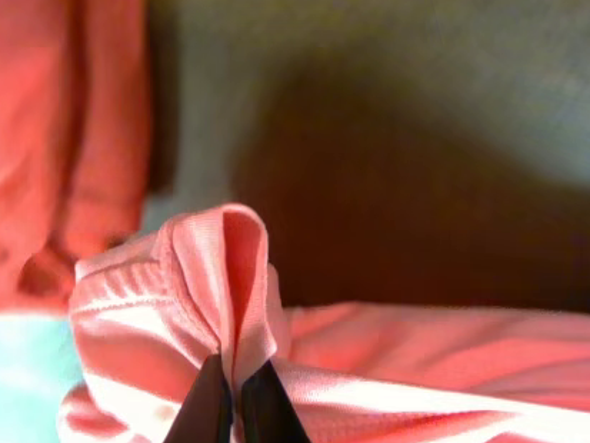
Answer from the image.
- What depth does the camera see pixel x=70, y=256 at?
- about 166 mm
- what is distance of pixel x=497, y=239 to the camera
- about 161 mm
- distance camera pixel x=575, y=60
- about 133 mm
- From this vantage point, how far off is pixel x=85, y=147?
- about 135 mm
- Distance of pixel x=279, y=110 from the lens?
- about 144 mm
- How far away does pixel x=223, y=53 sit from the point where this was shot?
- about 136 mm
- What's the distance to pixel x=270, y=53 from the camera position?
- about 136 mm
